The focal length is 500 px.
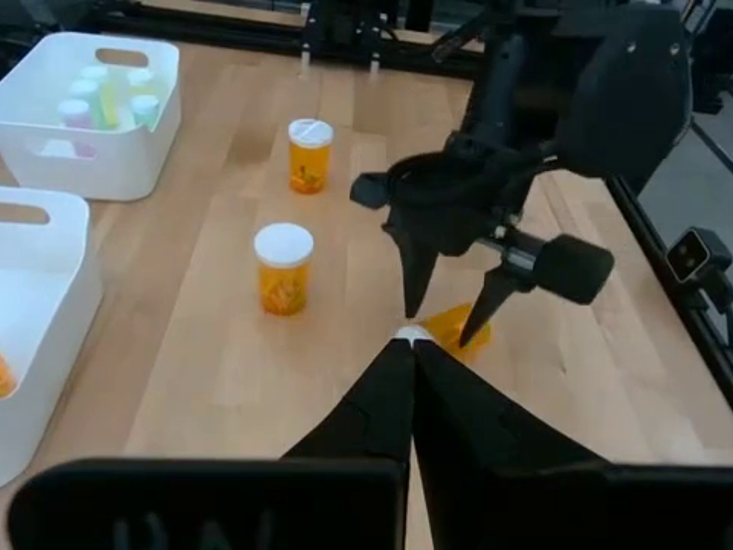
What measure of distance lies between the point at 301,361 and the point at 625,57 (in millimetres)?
287

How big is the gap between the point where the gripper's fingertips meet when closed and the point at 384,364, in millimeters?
19

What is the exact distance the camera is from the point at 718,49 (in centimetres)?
77.9

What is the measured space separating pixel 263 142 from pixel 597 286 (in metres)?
0.428

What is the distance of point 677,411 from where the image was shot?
40.3 centimetres

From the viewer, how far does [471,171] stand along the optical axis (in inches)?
11.64

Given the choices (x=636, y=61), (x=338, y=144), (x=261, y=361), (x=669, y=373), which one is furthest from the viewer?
(x=338, y=144)

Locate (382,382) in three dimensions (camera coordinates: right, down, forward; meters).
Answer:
(0.003, 0.018, 0.082)

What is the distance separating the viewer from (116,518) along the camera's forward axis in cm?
3.5

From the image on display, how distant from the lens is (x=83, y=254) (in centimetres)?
34.9

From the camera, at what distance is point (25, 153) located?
435 millimetres

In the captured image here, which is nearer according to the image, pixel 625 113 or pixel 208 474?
pixel 208 474

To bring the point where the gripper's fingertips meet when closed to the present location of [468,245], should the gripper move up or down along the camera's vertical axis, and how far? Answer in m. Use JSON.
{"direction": "up", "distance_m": 0.038}

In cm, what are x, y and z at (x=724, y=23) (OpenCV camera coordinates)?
(55.3, -38.8, 76.0)

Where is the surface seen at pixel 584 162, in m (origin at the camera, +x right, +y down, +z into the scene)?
(0.109, -0.056, 0.247)

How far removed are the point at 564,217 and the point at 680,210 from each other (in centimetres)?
214.8

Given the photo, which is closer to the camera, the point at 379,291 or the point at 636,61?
the point at 636,61

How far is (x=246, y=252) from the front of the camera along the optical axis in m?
0.461

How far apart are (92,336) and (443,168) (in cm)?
28.7

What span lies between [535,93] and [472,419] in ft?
0.853

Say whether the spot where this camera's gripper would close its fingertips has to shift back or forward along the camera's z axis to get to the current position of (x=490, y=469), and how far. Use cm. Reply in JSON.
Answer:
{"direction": "back", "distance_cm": 5.2}

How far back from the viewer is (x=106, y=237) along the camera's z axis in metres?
0.447

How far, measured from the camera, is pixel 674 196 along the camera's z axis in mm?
2390

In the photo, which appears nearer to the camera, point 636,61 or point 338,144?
point 636,61

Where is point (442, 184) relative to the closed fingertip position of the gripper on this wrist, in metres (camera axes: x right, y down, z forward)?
(0.035, -0.074, 0.186)

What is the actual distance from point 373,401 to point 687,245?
1.763 ft

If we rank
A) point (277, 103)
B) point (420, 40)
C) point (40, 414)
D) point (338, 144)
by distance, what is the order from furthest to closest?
point (420, 40)
point (277, 103)
point (338, 144)
point (40, 414)
